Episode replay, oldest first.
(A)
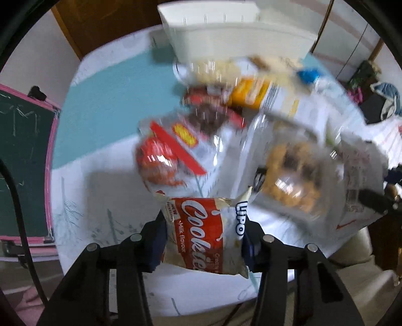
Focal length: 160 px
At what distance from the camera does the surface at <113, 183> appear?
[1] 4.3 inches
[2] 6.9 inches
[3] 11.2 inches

2

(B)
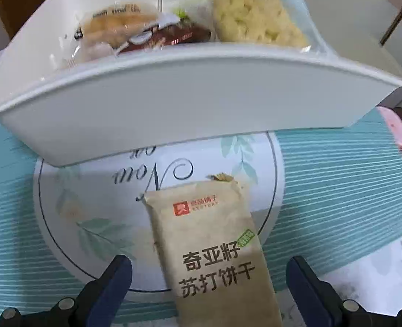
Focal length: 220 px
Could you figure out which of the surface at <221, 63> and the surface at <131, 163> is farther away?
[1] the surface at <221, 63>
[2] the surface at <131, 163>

2

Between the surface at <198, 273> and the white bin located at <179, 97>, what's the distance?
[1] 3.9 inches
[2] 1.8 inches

1

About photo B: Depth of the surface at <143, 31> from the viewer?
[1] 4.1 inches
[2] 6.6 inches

2

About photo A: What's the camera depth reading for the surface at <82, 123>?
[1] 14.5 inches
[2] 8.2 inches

2

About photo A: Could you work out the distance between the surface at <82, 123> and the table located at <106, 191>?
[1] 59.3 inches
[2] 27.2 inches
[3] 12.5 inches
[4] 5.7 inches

4

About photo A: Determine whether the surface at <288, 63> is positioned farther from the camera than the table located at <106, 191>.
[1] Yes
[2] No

1

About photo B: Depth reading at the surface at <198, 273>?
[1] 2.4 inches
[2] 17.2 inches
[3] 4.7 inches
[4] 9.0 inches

3

